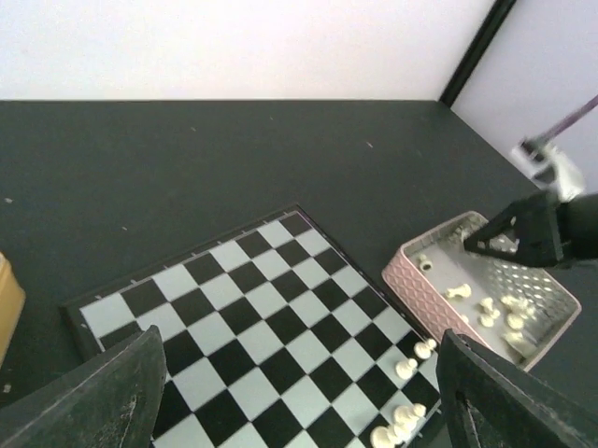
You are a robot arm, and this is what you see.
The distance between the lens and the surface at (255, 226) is 0.426 m.
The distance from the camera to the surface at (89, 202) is 0.408 m.
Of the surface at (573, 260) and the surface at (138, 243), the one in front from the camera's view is the surface at (573, 260).
